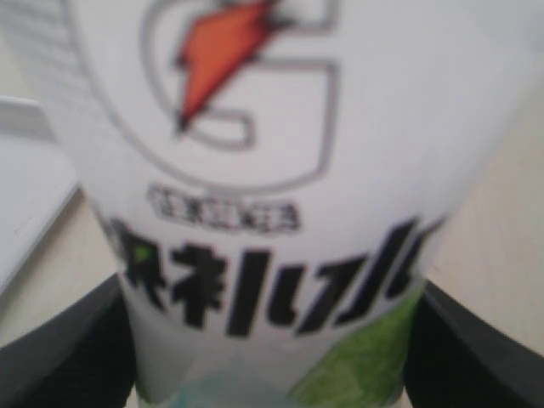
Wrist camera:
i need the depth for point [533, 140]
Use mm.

Around 220 millimeters

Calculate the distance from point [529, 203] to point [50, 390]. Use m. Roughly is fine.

Around 0.20 meters

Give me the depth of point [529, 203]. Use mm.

Around 190 millimeters

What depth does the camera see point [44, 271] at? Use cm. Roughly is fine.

Around 16 centimeters

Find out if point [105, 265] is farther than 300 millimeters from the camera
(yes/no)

No

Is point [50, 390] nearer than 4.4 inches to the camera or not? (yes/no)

Yes

